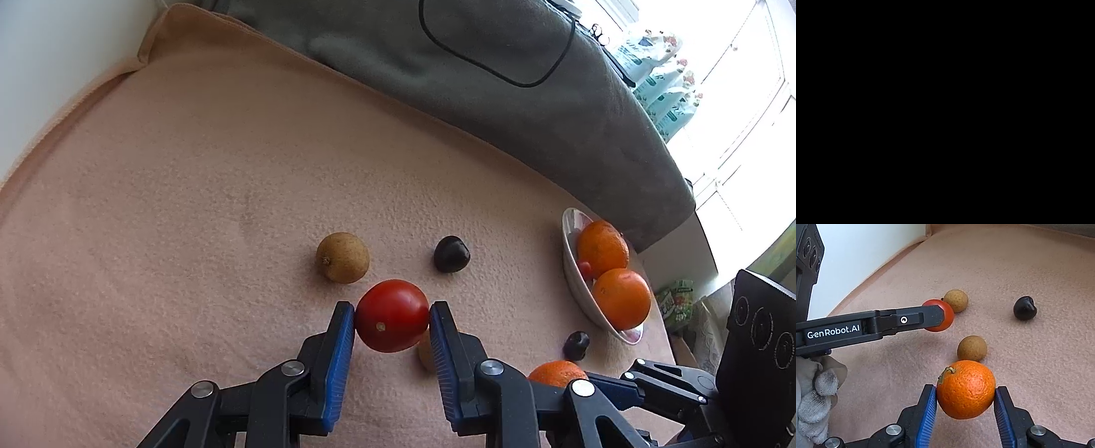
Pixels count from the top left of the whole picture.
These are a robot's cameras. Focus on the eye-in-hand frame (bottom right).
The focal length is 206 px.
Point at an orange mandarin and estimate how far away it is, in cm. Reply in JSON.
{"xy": [965, 389], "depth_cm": 10.9}
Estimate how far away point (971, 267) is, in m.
0.283
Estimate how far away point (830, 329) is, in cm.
10.4
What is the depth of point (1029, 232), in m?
0.293
